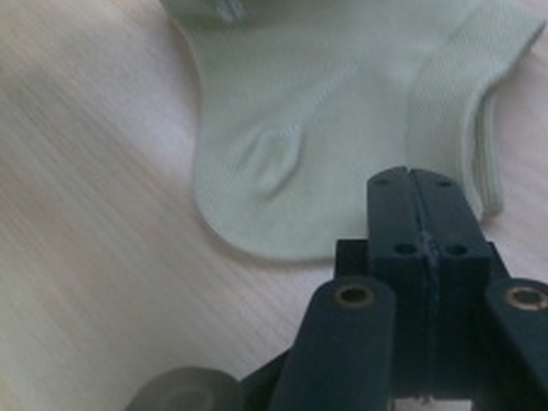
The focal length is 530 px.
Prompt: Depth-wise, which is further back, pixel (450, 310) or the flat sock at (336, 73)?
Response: The flat sock at (336, 73), I'd say.

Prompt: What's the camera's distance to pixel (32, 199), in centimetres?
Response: 14.2 centimetres.

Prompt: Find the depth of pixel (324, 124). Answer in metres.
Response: That's 0.128 metres.

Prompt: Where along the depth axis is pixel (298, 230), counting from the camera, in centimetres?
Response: It's roughly 11.7 centimetres from the lens.

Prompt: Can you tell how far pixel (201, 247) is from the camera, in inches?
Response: 5.1 inches.

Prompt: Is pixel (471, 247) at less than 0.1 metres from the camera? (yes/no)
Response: Yes.

